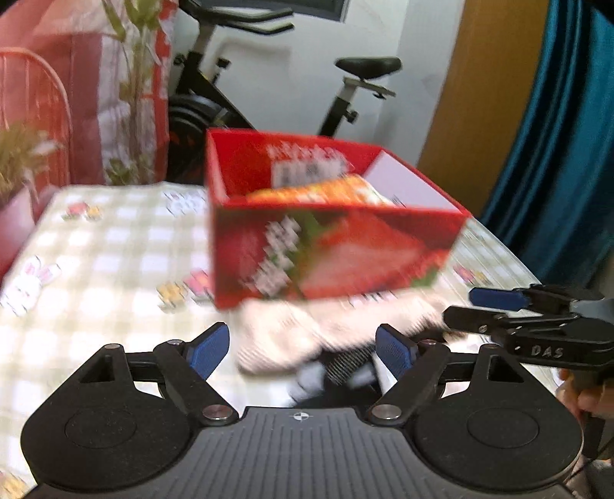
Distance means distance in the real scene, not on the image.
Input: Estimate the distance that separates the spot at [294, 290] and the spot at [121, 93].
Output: 0.676 meters.
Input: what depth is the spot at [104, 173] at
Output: 0.574 meters.
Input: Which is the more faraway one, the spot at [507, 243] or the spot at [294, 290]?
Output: The spot at [507, 243].
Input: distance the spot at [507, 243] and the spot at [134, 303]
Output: 1.091 meters.
